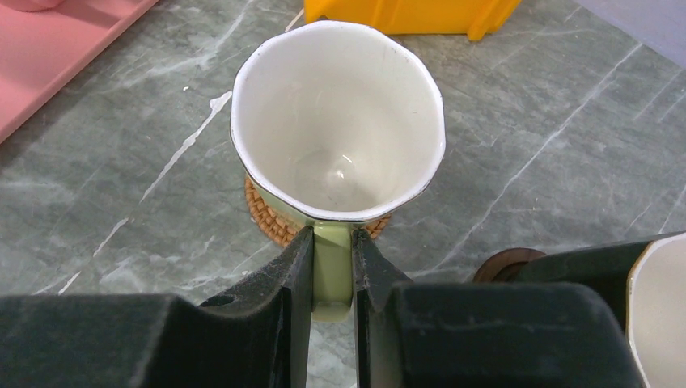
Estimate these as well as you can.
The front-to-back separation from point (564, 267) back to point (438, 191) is 3.2 inches.
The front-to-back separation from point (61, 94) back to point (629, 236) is 1.5 inches.
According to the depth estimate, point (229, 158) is 9.7 inches from the camera.
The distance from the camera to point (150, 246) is 8.8 inches.
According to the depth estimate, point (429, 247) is 9.9 inches from the camera.
